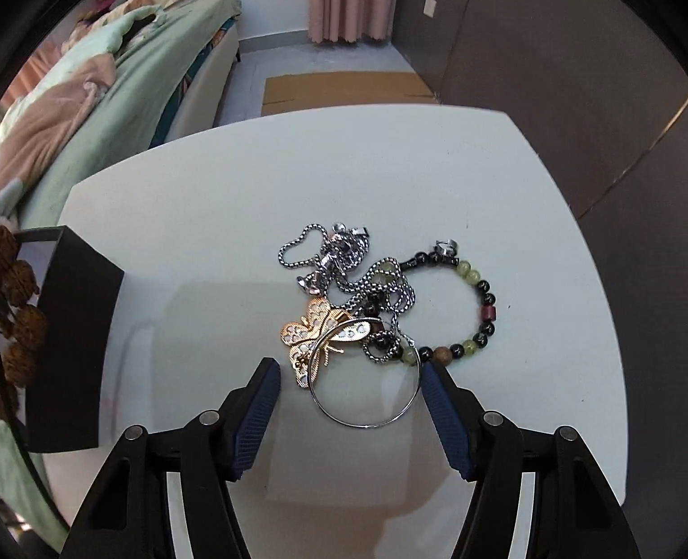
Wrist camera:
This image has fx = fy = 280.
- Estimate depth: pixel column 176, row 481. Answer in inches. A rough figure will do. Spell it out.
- four inches
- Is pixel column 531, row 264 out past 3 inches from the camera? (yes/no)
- yes
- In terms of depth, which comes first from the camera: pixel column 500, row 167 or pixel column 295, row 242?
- pixel column 295, row 242
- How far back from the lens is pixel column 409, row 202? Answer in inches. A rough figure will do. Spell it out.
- six inches
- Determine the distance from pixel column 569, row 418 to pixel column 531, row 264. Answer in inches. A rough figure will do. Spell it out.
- four inches
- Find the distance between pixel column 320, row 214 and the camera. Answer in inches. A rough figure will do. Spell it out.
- six inches
